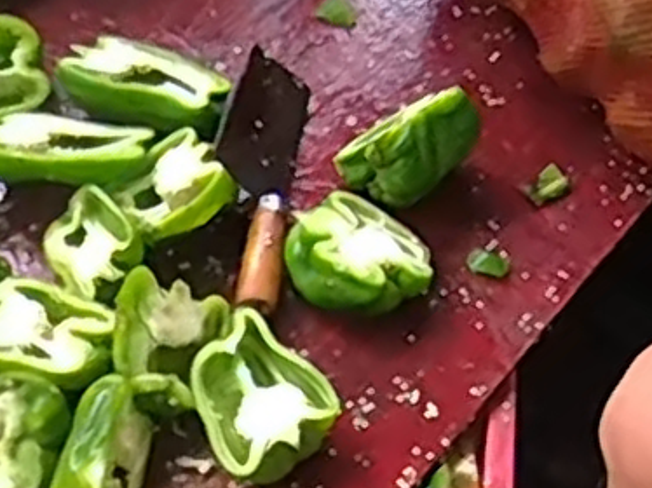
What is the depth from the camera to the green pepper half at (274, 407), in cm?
66.0
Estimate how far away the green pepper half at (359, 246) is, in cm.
71.9
